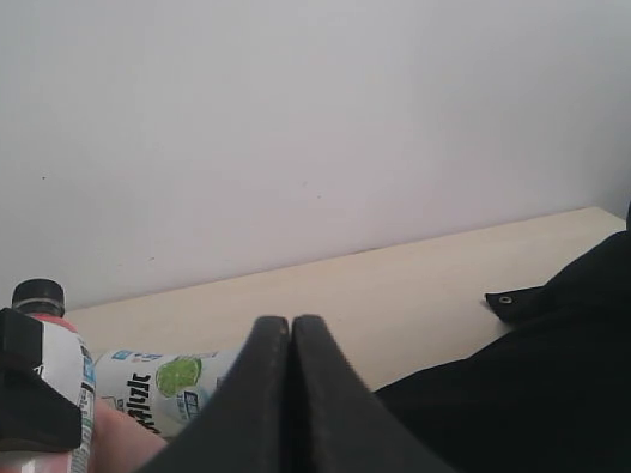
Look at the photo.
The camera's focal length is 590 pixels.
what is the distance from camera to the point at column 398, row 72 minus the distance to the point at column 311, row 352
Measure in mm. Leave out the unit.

526

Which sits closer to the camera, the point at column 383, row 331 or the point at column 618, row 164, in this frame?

point at column 383, row 331

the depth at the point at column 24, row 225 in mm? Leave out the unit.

645

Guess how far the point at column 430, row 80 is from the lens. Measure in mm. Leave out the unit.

637

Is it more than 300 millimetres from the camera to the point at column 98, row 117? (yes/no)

Yes.

